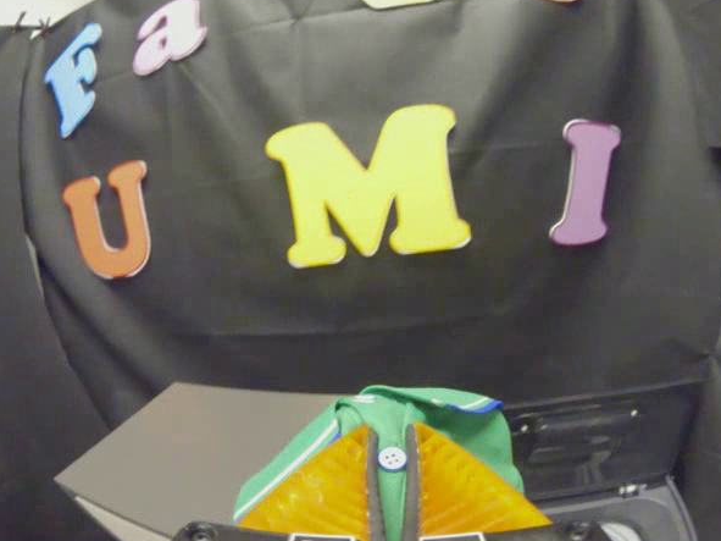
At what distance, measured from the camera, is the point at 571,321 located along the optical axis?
765 millimetres

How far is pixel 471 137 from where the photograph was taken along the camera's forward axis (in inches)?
26.30

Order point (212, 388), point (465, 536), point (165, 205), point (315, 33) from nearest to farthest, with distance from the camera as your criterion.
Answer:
point (465, 536) → point (212, 388) → point (315, 33) → point (165, 205)

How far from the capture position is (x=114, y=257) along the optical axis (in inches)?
33.01

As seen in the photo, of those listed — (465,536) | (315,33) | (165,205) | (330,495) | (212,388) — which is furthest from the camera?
(165,205)

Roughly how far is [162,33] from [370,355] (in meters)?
0.995

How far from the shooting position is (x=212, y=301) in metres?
0.833

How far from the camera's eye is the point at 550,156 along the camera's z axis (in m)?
0.668

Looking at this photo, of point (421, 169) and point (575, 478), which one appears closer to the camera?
point (575, 478)

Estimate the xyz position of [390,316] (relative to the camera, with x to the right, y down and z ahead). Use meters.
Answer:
(0.061, 0.108, 0.796)

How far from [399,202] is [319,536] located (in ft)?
2.240

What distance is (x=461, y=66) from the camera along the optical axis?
0.632 metres

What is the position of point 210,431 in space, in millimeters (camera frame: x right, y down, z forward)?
(-198, 235, 440)

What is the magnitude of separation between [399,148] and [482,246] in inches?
10.44

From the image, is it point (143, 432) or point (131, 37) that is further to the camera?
point (131, 37)

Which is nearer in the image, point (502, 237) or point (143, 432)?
point (143, 432)

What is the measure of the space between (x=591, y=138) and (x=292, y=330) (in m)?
0.776

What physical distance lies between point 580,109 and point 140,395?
1.356 meters

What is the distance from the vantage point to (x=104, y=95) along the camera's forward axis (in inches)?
28.56

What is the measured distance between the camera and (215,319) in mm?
846

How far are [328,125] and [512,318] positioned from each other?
0.577 metres

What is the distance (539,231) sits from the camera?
0.714 metres

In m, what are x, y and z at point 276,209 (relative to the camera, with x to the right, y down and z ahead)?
(-0.165, -0.135, 0.745)
